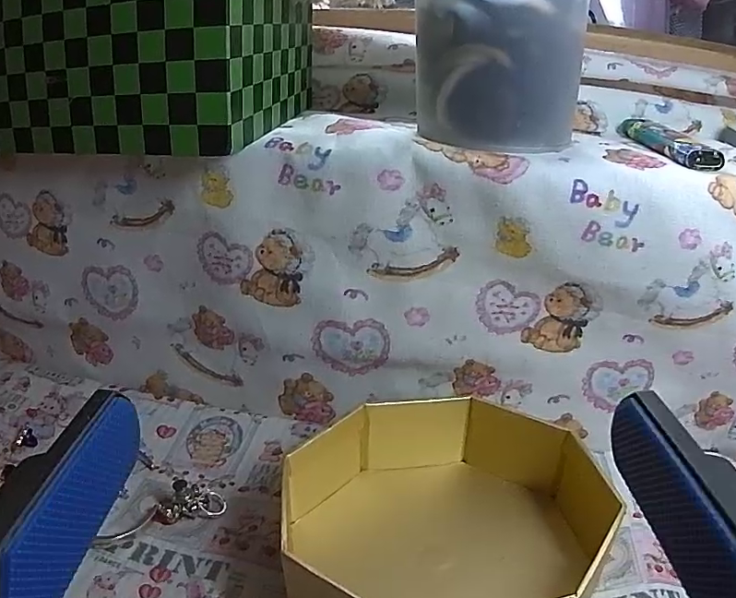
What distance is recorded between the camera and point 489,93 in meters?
0.228

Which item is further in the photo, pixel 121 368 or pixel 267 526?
pixel 121 368

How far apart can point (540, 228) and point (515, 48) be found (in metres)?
0.077

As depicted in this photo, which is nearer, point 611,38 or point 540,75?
point 540,75

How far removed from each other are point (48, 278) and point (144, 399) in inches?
3.43

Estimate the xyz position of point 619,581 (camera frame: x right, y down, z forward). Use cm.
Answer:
(9.7, 11.4, 18.8)

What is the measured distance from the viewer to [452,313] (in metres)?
0.255

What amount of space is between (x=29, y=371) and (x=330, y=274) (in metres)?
0.205

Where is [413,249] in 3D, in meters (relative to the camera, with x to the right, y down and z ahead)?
(0.020, -0.021, 0.246)

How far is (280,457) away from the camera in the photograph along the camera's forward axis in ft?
0.862

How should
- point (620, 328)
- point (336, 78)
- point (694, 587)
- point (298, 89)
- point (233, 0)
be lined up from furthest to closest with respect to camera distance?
1. point (336, 78)
2. point (298, 89)
3. point (620, 328)
4. point (233, 0)
5. point (694, 587)

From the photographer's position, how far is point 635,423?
98mm

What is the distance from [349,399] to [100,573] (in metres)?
0.148

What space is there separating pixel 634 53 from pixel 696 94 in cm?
5.5

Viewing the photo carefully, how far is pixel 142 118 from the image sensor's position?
215 mm

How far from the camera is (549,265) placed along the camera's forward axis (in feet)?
0.771

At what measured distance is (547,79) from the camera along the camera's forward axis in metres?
0.222

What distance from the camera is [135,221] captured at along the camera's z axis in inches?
10.26

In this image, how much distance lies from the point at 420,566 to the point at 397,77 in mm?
260

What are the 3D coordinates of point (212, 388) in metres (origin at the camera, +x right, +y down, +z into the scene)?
(-0.084, 0.050, 0.299)

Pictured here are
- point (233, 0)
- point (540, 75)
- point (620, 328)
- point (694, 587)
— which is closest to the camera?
point (694, 587)

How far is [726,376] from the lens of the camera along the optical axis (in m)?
0.242

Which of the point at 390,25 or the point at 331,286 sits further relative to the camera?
the point at 390,25
